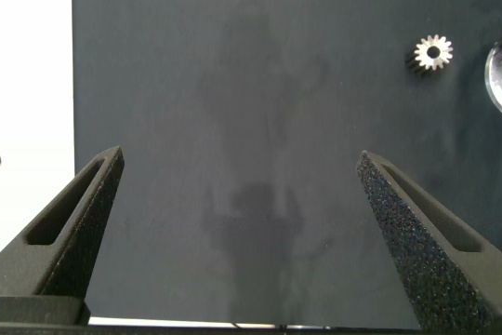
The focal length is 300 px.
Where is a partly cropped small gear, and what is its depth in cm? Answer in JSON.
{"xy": [431, 55], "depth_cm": 37.4}
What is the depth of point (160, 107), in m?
0.432
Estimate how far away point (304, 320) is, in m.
0.398
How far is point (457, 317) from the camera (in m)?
0.071
